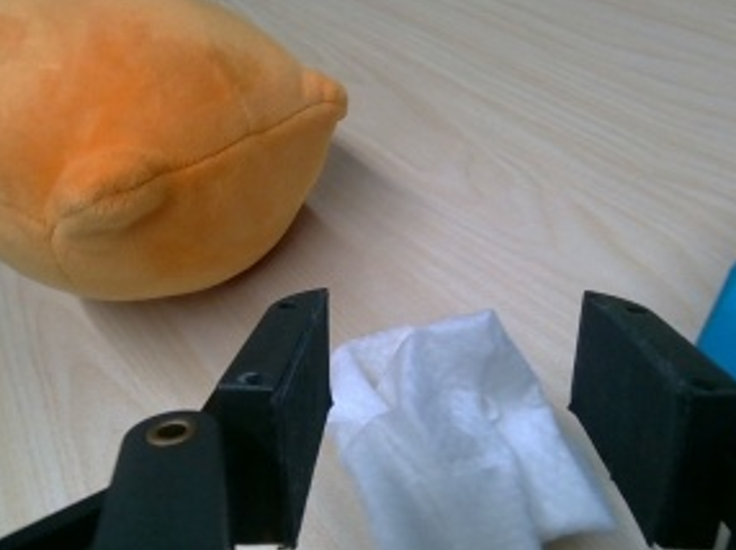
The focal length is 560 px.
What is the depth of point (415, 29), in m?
0.335
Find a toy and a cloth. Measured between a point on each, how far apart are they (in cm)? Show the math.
Toy: at (119, 124), depth ≈ 15.5 cm
Cloth: at (477, 487), depth ≈ 12.3 cm
Offset in the image plane ≈ 13.1 cm
Depth offset = 15.5 - 12.3 = 3.2 cm
Distance = √(offset in the image plane² + depth offset²) = √(13.1² + 3.2²) = 13.5 cm
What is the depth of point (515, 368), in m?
0.141
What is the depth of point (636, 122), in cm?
25.3
